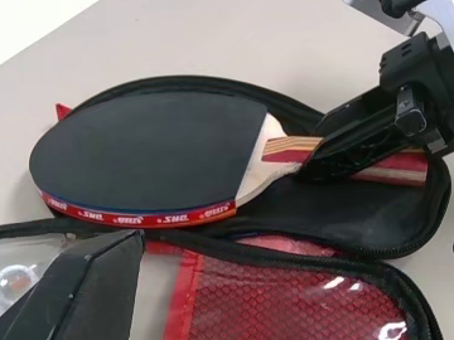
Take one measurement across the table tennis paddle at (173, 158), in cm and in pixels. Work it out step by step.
True span ≈ 17.9 cm
Edges: (29, 163), (308, 155)
Span in pixels = √((308 − 29)² + (163 − 155)²) = 279 px
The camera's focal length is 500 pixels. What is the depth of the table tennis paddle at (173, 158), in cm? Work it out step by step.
Depth = focal length × true span ÷ span in pixels = 500 × 17.9 ÷ 279 = 32.1 cm
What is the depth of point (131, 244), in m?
0.098
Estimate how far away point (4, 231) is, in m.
0.293
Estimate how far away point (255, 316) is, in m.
0.232
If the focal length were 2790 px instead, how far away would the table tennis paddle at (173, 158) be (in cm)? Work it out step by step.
Depth = focal length × true span ÷ span in pixels = 2790 × 17.9 ÷ 279 = 179.0 cm
